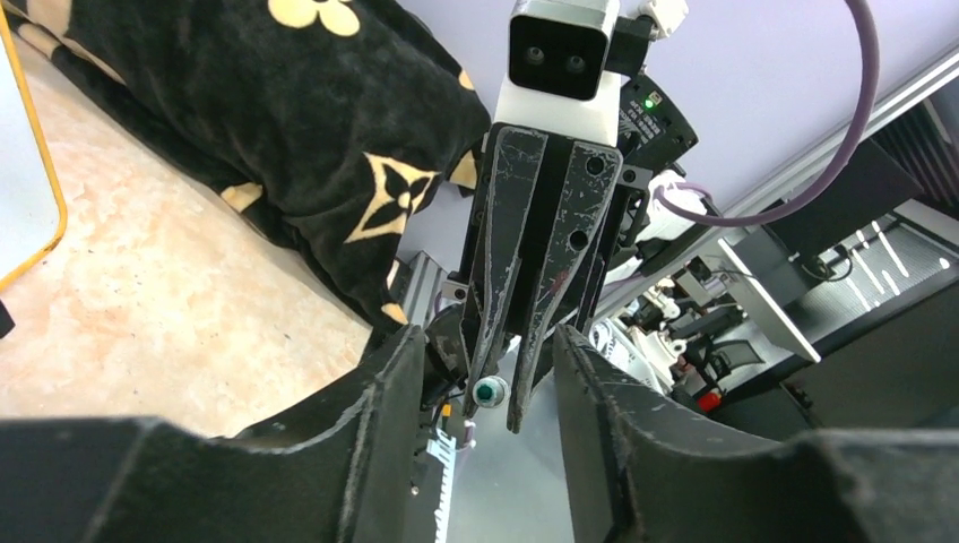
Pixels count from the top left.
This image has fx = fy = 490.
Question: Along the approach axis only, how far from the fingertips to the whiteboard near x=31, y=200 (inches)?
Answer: 6.5in

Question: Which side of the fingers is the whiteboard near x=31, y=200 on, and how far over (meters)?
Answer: left by 0.310m

